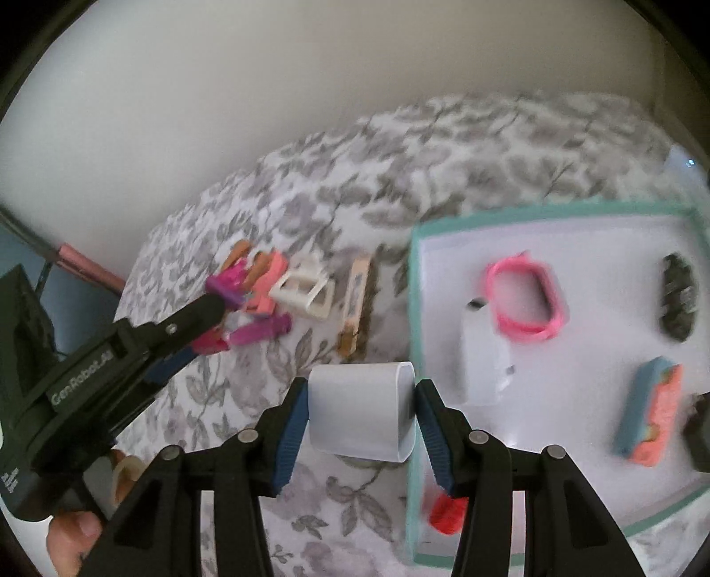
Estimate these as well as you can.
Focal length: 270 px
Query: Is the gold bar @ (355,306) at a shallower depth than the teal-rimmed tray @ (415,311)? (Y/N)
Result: N
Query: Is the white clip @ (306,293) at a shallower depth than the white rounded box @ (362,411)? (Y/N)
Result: N
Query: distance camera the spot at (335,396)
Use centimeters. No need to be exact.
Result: 11 cm
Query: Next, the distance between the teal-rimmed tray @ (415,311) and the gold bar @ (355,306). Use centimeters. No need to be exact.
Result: 5 cm
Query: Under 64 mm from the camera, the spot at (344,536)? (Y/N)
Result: N
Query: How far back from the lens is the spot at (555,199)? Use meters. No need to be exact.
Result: 0.18 m
